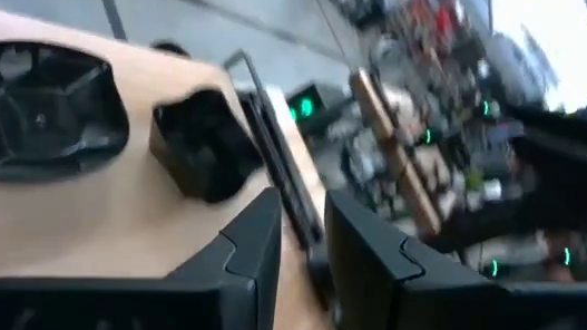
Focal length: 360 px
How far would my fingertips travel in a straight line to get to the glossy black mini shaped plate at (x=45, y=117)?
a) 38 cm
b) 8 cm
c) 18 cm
c
